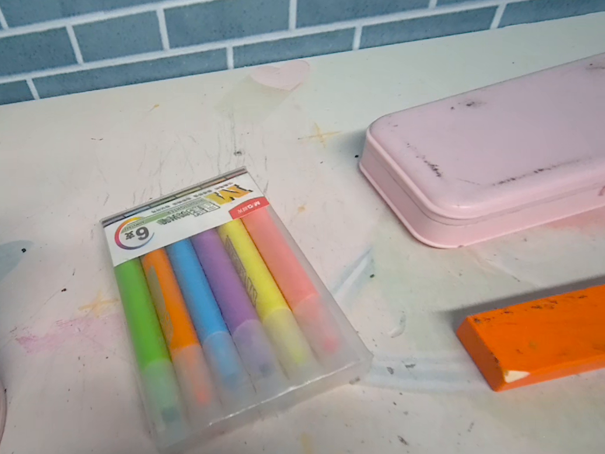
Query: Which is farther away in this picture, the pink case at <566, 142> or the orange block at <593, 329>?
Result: The pink case.
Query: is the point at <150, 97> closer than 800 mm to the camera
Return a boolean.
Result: True
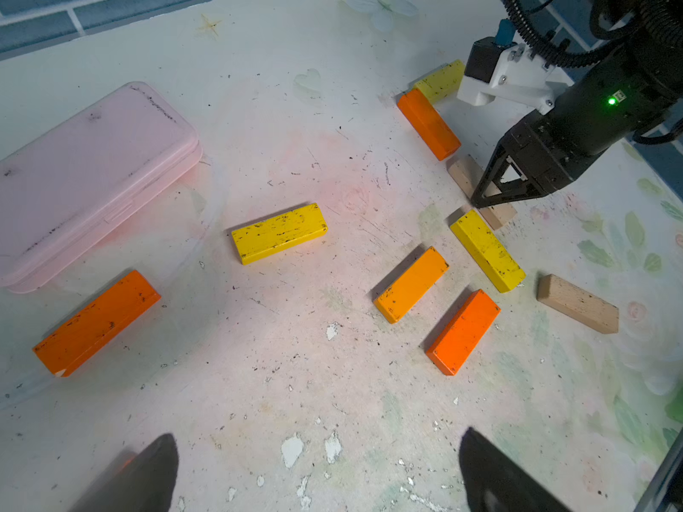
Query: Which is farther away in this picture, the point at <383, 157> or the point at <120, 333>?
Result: The point at <383, 157>.
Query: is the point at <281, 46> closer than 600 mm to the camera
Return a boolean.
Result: True
